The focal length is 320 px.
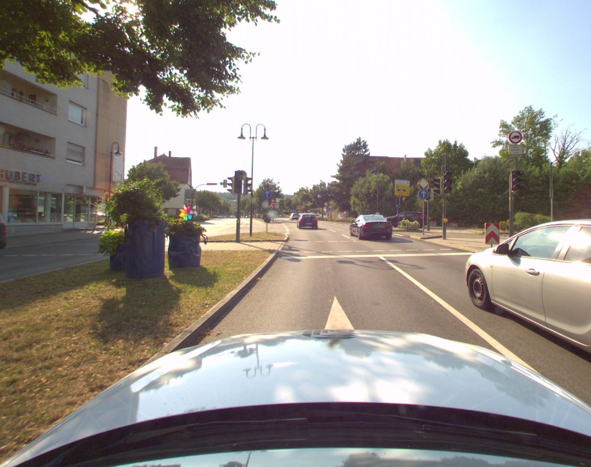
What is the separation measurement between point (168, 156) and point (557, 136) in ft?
232

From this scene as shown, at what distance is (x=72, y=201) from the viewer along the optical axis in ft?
78.7

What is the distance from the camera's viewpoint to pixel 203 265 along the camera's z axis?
8825mm

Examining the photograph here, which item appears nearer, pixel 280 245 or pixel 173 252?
pixel 173 252

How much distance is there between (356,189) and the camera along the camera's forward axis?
1806 inches

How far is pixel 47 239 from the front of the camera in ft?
63.8

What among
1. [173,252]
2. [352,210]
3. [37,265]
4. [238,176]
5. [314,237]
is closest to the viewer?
[173,252]

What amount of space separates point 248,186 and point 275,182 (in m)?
44.3

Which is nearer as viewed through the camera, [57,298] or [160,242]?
[57,298]

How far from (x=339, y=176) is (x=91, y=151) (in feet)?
125

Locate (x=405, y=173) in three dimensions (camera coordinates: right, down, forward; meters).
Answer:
(19.60, -10.42, 54.38)

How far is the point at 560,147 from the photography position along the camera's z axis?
4967 centimetres

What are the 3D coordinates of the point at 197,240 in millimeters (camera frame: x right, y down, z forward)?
(-2488, 160, 8536)

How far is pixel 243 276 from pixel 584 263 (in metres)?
5.93

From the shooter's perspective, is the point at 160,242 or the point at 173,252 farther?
the point at 173,252

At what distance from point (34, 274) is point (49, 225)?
50.1ft

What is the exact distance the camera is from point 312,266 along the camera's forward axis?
30.0ft

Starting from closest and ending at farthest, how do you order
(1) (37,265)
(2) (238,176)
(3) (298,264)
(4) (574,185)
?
(3) (298,264), (1) (37,265), (2) (238,176), (4) (574,185)

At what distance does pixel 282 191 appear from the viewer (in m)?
59.8

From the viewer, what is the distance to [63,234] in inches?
845

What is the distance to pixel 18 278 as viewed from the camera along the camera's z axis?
8291 millimetres

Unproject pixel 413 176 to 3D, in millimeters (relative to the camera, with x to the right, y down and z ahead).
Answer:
(21411, -10071, 54973)

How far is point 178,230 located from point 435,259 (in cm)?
741
